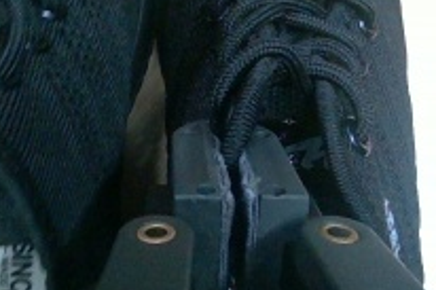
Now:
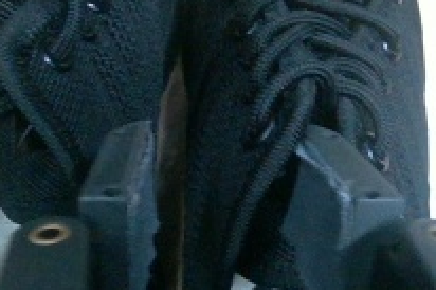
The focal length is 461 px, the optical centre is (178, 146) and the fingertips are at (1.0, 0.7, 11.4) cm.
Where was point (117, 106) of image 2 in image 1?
[75, 121]
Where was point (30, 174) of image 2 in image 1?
out of view
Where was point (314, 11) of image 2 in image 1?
out of view
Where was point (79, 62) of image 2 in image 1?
[30, 77]
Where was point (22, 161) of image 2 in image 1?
out of view
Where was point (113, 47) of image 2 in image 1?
[70, 57]
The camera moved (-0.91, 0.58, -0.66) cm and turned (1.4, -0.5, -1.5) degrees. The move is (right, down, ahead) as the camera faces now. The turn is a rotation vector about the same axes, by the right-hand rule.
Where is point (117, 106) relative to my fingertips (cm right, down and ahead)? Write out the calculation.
In image 1: (75, 121)
Lens distortion: small
Without the rotation = (75, 121) rotated by (-1.4, 0.5, 1.5) degrees = (80, 130)
Parallax in x = 80 - 117 = -37 px
Pixels from centre = 80 - 178 = -98 px
Depth = (focal length * move right - pixels from centre * move ahead) / parallax = (461 * (-0.91) - (-98) * (-0.66)) / (-37) = (-419.51 - 64.68) / (-37) = -484.19 / (-37) = 13.1 cm
Right of the camera = (x - centre x) * depth / focal length = (117 - 178) * 13.1 / 461 = -1.7 cm
Down from the camera = (y - centre y) * depth / focal length = (106 - 146) * 13.1 / 461 = -1.1 cm
Offset = (right, down, depth) - fingertips = (-1.7, -1.1, 13.1) - (1.0, 0.7, 11.4) = (-2.7, -1.8, 1.7) cm
Between the fingers? no
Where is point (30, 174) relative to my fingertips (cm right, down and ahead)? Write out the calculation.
In image 1: out of view, so can't triangulate
Depth by eye ~ 11.0 cm
Right of the camera = (x - centre x) * depth / focal length = (30 - 178) * 11.0 / 461 = -3.5 cm
Down from the camera = (y - centre y) * depth / focal length = (174 - 146) * 11.0 / 461 = 0.7 cm
Offset = (right, down, depth) - fingertips = (-3.5, 0.7, 11.0) - (1.0, 0.7, 11.4) = (-4.5, 0.0, -0.4) cm
Between the fingers? maybe
